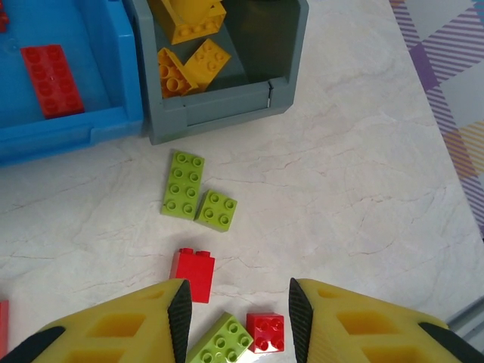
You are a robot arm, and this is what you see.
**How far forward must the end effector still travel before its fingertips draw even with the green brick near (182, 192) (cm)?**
18.6 centimetres in the pointing direction.

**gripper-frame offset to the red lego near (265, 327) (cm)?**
The fingertips will meet the red lego near (265, 327) after a gripper-frame move of 2.5 centimetres to the right, 17.0 centimetres down and 12.1 centimetres forward.

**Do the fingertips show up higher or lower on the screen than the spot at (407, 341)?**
In the camera image, the fingertips appear higher than the spot at (407, 341).

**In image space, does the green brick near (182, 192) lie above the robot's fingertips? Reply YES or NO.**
YES.

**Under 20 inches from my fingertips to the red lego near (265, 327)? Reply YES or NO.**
YES

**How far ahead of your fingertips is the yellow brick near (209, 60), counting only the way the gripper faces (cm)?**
I'd say 27.6 centimetres.

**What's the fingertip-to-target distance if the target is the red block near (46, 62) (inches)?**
I estimate 10.7 inches.

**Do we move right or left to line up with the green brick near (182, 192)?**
Hmm, left.

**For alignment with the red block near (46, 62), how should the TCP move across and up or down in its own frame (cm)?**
The in-plane displacement from the gripper axis to the red block near (46, 62) amounts to 16.6 centimetres to the left and 5.4 centimetres up.

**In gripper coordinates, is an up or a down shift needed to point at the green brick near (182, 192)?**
For pointing at the green brick near (182, 192), the required vertical shift in the tool frame is down.

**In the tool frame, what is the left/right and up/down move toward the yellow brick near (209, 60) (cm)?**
Shift 3.1 centimetres to the left and 5.1 centimetres up.

